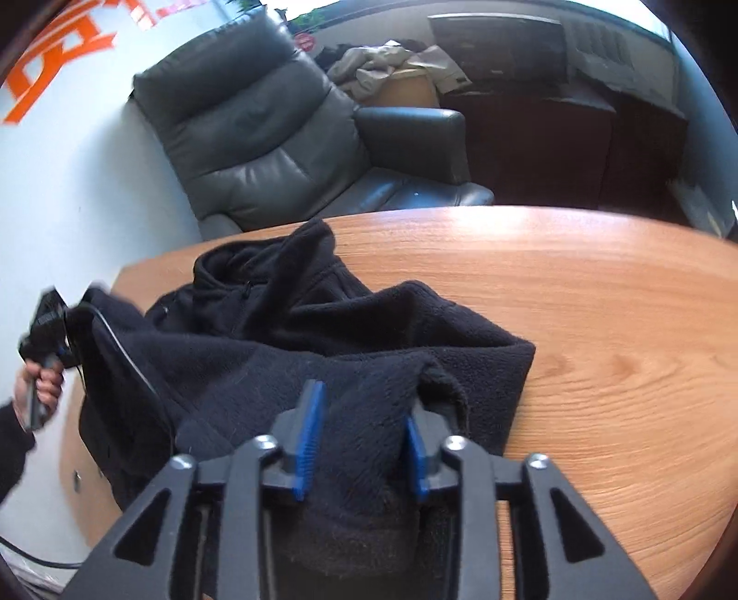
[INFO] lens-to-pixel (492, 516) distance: 46 millimetres.
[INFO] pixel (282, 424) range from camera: 84 millimetres.
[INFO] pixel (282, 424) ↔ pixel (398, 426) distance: 40 millimetres.
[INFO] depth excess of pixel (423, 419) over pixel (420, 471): 20 millimetres.
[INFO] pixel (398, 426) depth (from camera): 93 millimetres.
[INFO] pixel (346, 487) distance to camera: 86 millimetres.
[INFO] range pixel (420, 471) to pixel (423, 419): 22 millimetres.
